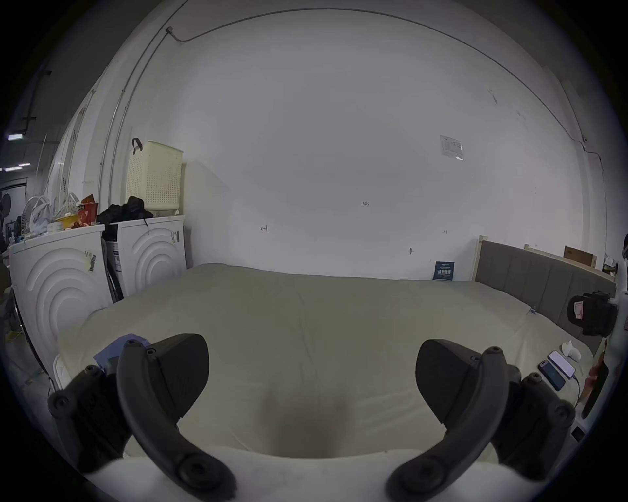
Is the separation between point (367, 288) and the camera under 2000 mm?
=> Yep.
Tell me if point (255, 111) is nearer to the camera than 2000 mm.
=> Yep.
Compute the depth of point (261, 107) in camera coordinates.
=> About 1018 mm.
